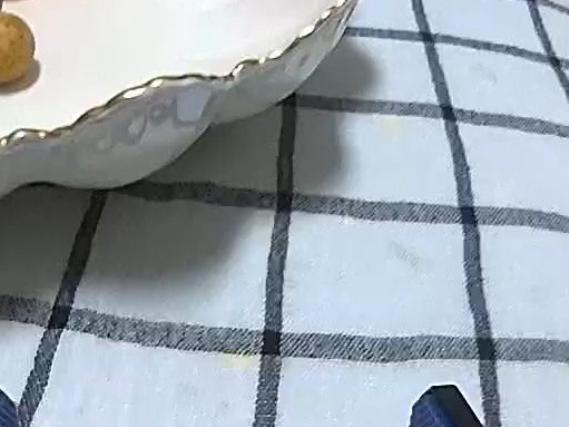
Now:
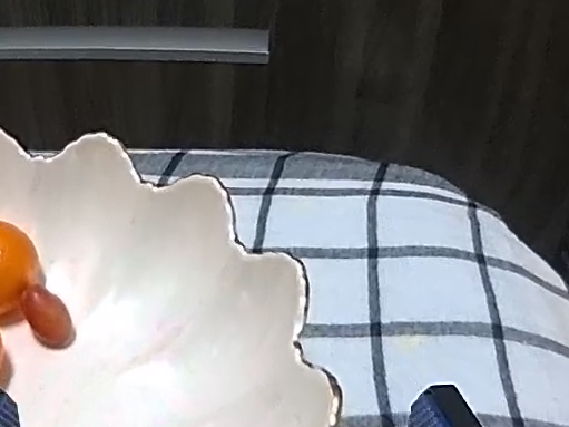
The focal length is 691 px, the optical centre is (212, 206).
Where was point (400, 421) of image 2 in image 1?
[439, 39]
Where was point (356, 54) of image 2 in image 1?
out of view
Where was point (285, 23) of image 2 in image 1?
out of view
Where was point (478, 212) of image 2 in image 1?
out of view
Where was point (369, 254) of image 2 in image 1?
out of view
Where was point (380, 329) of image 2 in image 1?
out of view
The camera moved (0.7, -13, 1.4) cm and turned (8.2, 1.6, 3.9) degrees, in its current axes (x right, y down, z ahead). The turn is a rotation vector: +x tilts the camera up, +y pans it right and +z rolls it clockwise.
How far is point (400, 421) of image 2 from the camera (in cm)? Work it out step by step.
Same point in image 1: (439, 39)
Lens distortion: too large to triangulate
Depth: about 27.9 cm
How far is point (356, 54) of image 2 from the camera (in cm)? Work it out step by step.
Same point in image 1: out of view, so can't triangulate
Depth: about 70.3 cm
